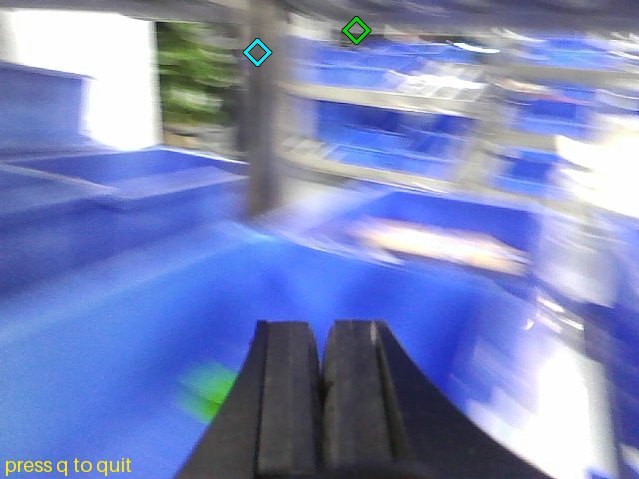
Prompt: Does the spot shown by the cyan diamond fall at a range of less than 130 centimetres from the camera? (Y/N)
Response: Y

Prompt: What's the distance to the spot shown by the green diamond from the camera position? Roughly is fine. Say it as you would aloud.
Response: ninety-one centimetres

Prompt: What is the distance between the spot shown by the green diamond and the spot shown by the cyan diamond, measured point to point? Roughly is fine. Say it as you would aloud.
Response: twenty centimetres

